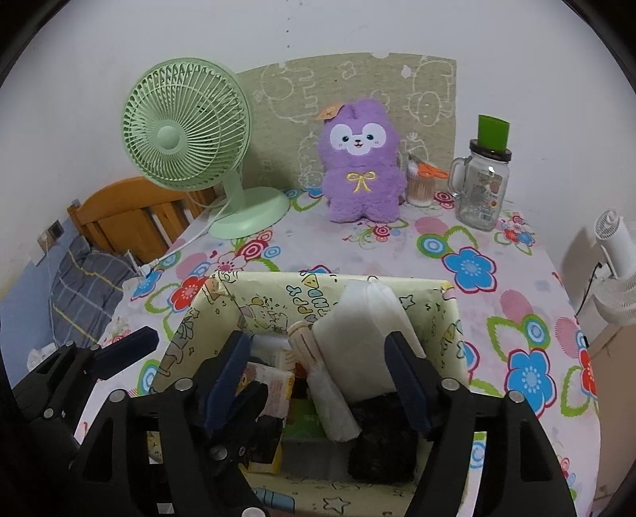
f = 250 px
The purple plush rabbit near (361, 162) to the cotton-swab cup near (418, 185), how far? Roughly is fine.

Just about 12 centimeters.

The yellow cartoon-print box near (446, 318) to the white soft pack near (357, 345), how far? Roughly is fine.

Just about 6 centimeters.

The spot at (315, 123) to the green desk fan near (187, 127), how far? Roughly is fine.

Just about 26 centimeters.

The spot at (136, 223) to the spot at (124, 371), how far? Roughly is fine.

Just about 65 centimeters.

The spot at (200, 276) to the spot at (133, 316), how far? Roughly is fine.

Just about 14 centimeters.

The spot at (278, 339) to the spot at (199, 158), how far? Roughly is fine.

Just about 26 centimeters.

